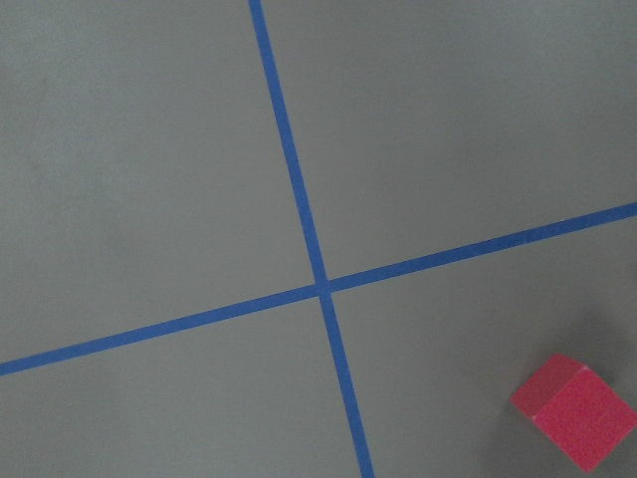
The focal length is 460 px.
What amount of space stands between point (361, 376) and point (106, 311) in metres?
0.213

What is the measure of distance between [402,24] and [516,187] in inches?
6.28

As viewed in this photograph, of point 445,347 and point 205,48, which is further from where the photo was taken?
point 205,48

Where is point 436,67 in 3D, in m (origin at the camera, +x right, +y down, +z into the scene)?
(0.094, -0.139, 0.369)

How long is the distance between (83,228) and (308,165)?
0.633ft

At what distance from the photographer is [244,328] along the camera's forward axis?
14.45 inches

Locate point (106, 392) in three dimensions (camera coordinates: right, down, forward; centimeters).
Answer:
(-17.1, 12.2, 37.1)

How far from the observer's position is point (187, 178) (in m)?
0.378

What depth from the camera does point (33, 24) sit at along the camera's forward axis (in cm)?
39.6

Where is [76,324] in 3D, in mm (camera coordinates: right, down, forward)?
(-198, 68, 377)

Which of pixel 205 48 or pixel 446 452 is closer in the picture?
pixel 446 452

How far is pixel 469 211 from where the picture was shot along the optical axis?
1.182 feet

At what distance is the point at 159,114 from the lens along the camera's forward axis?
383 mm

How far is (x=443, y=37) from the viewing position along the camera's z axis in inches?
14.59

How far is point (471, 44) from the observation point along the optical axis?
1.209ft

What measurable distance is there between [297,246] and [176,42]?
7.85 inches

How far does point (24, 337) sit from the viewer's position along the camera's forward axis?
37.9 centimetres

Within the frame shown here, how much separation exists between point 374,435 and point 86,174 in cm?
31.4

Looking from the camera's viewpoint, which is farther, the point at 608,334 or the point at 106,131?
the point at 106,131

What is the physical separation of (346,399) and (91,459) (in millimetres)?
211

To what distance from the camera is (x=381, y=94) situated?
37.1 centimetres
